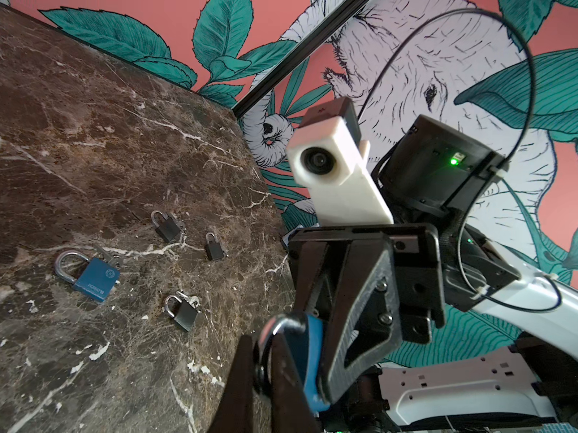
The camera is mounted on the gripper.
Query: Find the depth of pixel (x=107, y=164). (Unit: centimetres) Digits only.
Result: 33.0
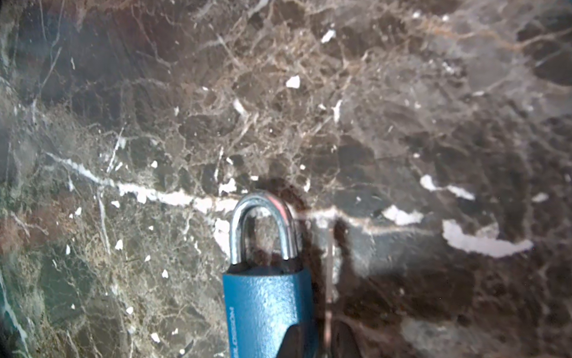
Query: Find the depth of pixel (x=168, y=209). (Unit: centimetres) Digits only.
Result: 16.3
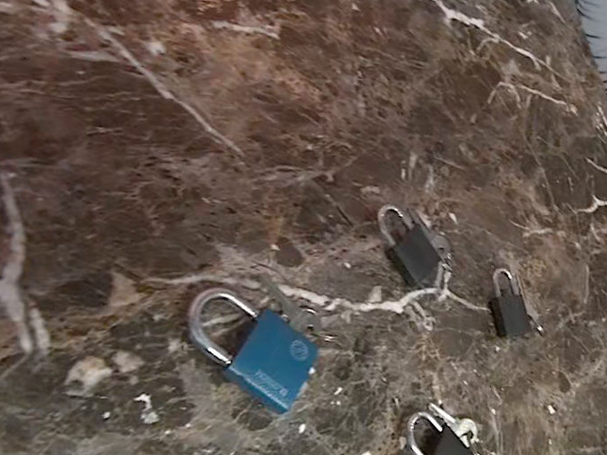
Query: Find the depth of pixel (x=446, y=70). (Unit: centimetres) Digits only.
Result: 49.8
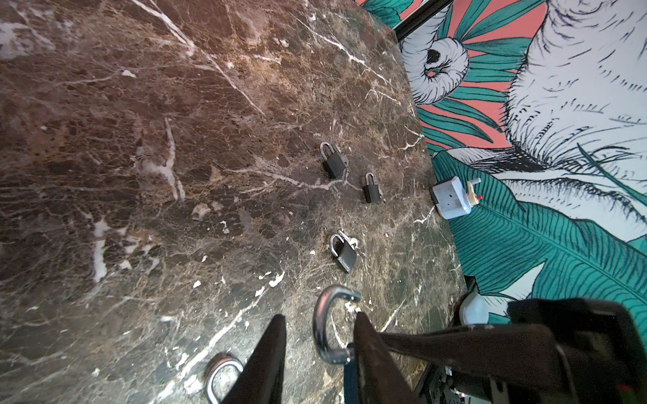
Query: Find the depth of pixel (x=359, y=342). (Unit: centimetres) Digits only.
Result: 8.1
